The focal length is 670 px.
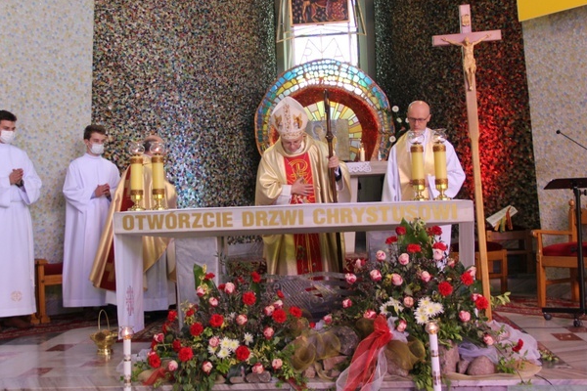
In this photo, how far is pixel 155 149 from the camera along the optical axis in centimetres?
447

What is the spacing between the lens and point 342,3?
1079 cm

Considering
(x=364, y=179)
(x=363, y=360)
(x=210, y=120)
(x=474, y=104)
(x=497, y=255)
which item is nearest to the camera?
(x=363, y=360)

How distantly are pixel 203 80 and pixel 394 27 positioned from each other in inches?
126

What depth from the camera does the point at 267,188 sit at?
201 inches

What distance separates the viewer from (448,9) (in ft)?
28.9

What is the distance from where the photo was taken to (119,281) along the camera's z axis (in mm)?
4280

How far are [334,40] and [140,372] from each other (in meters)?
8.67

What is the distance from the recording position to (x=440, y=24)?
8999 mm

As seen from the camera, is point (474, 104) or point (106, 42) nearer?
point (474, 104)

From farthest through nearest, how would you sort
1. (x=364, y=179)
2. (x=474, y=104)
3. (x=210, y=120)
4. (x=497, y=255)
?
(x=364, y=179), (x=210, y=120), (x=497, y=255), (x=474, y=104)

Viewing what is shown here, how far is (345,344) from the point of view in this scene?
375 centimetres

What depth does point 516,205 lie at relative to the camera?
790cm

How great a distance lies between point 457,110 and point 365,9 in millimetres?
3660

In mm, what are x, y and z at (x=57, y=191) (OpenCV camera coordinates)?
(-2560, -48, 7128)

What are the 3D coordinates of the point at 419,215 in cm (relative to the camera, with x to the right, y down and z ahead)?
(77, 12, 409)

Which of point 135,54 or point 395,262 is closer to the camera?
point 395,262

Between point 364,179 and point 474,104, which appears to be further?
point 364,179

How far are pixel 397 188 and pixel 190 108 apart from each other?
3880 mm

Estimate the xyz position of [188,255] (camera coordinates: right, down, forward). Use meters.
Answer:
(-0.71, 0.40, 4.46)

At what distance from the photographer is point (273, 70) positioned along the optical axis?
11.3m

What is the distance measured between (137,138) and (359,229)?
13.5 ft

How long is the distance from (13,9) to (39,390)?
4.56 metres
